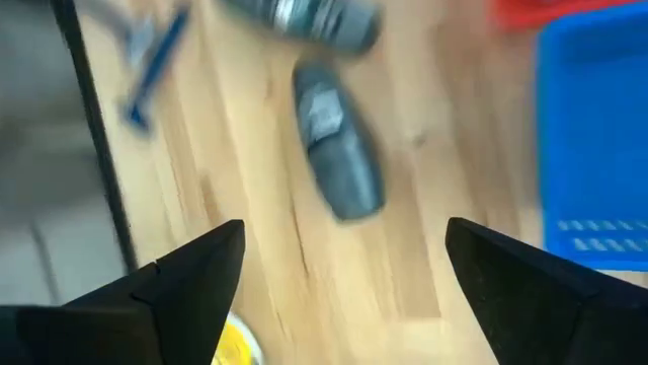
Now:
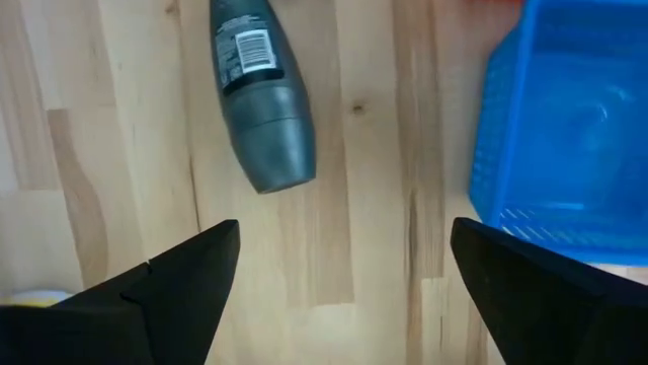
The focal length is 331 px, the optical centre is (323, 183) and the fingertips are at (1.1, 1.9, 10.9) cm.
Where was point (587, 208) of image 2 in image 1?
out of view
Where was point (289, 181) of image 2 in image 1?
[362, 212]
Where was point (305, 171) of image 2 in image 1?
[374, 203]
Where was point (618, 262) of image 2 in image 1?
out of view
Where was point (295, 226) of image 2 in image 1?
[377, 250]
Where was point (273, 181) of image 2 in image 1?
[349, 214]
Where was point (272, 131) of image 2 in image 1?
[344, 175]
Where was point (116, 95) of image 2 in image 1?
[239, 164]
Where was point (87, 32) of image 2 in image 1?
[219, 125]
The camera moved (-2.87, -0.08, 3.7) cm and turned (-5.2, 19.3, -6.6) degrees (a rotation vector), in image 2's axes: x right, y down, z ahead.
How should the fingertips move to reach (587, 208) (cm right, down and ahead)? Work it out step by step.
Same point in image 1: out of view, so can't triangulate
Depth ≈ 20.0 cm
Right of the camera ≈ 16.2 cm
Down from the camera ≈ 1.5 cm
From the fingertips = (right, down, depth) - fingertips = (16.2, 1.5, 20.0) - (1.1, 1.9, 10.9) = (15.1, -0.4, 9.1) cm
Between the fingers? no
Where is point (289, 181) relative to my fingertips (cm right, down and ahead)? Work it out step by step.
Same point in image 1: (362, 212)
Lens distortion: small
Corrected for the turn = (362, 212) rotated by (5.2, -19.3, 6.6) degrees = (247, 180)
Disparity in x = 247 - 289 = -42 px
Pixels from centre = 247 - 323 = -76 px
Depth = (focal length × move right - pixels from centre × move ahead) / disparity = (331 × (-2.87) - (-76) × 3.7) / (-42) = (-949.97 - (-281.2)) / (-42) = -668.77 / (-42) = 15.9 cm
Right of the camera = (x - centre x) × depth / focal length = (289 - 323) × 15.9 / 331 = -1.6 cm
Down from the camera = (y - centre y) × depth / focal length = (181 - 183) × 15.9 / 331 = -0.1 cm
From the fingertips = (right, down, depth) - fingertips = (-1.6, -0.1, 15.9) - (1.1, 1.9, 10.9) = (-2.7, -2.0, 5.0) cm
Between the fingers? no
